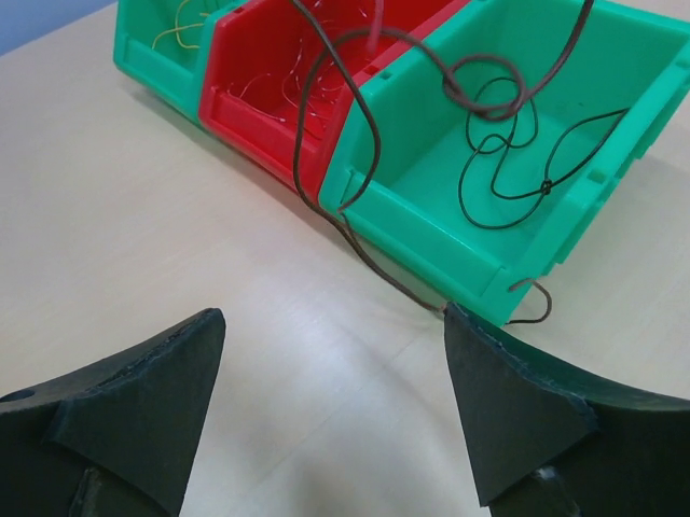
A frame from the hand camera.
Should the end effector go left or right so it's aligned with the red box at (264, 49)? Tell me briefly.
left
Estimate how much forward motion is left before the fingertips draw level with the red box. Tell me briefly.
About 21.8 centimeters along the axis.
